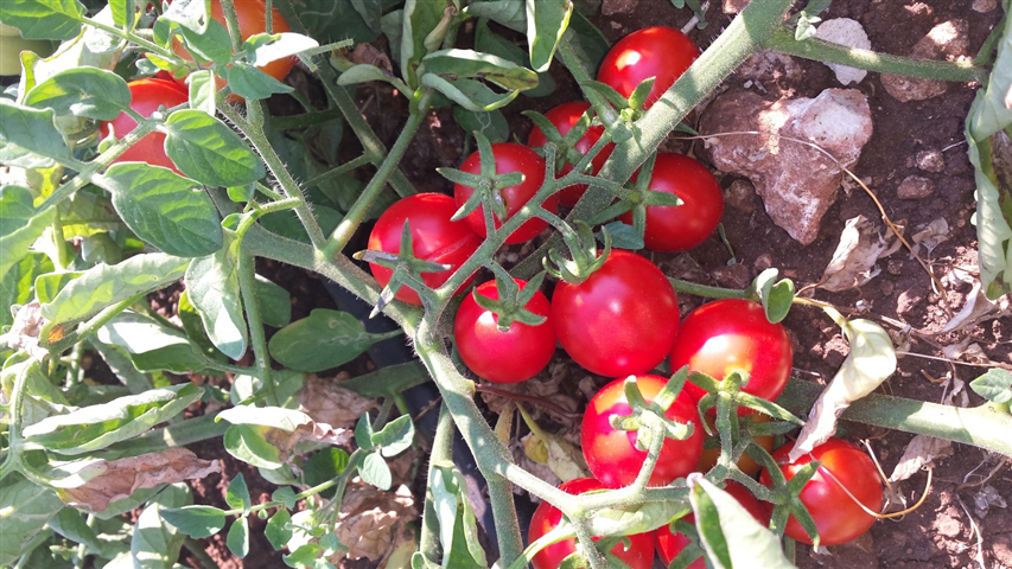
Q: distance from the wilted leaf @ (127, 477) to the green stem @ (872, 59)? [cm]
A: 21.1
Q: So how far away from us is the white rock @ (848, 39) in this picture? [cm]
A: 28.2
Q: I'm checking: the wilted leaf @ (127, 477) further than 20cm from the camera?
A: Yes.
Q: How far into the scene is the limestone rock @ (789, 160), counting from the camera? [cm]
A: 28.6
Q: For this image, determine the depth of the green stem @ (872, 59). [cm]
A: 25.9
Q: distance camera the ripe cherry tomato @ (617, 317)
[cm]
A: 25.9
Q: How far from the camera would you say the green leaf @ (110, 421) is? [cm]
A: 25.7
